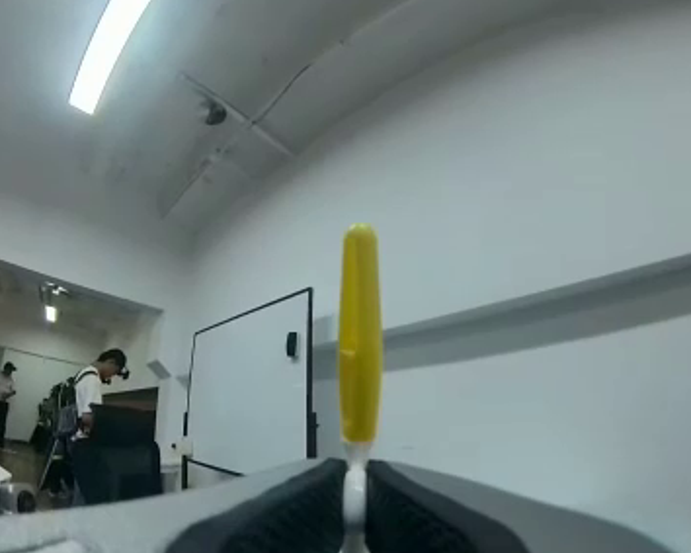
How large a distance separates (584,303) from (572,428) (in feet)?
1.615

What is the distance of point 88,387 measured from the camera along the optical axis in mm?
1708

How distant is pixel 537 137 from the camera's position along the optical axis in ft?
3.937

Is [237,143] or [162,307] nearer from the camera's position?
[237,143]

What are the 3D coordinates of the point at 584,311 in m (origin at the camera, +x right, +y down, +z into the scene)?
(0.946, 0.114, 0.965)

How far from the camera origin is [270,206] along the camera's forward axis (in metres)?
2.545

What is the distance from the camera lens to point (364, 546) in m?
0.084

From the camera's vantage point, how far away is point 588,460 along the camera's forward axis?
29.10 inches

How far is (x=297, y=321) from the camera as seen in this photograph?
4.986 ft

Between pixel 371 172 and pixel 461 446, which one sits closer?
pixel 461 446

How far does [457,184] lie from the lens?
1393 millimetres

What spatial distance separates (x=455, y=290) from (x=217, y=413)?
1.631 m

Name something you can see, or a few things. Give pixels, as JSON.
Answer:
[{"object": "yellow handle", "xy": [358, 305]}]

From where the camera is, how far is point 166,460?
192.7 cm

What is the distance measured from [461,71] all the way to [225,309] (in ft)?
8.233

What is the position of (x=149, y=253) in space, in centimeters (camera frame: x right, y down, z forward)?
(-227.9, -32.1, 312.5)

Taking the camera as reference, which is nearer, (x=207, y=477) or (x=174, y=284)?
(x=207, y=477)

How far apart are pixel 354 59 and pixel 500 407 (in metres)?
2.357
